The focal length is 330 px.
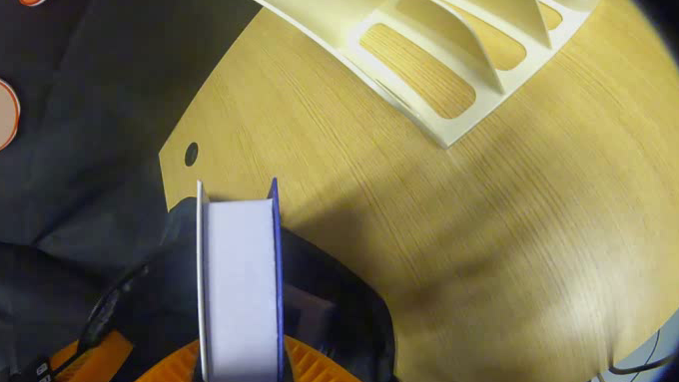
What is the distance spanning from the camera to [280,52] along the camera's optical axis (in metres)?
0.482

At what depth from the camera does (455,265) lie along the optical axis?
0.284 meters

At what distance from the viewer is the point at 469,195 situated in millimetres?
288

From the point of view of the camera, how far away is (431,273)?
29.6 centimetres

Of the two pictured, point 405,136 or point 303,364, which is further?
point 405,136

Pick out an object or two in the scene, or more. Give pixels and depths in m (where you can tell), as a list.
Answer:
- schoolbag [335,295]
- tabletop [538,225]
- book [239,295]: 0.117 m

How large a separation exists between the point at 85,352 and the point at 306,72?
1.529 ft

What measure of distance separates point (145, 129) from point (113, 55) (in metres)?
0.244

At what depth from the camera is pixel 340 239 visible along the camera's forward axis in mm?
366

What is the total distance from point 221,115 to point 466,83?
44.4cm

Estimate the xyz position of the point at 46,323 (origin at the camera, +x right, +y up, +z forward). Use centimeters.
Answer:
(-73.2, -40.2, 49.8)

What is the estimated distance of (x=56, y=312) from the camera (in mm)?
538

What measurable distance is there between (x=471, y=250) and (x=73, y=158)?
774mm

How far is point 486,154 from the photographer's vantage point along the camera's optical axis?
28.1cm

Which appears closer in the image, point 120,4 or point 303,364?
point 303,364

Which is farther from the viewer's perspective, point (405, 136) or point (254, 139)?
point (254, 139)

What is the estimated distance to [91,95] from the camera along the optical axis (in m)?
0.444

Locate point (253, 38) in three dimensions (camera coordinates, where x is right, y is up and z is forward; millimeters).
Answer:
(-138, 332, 531)
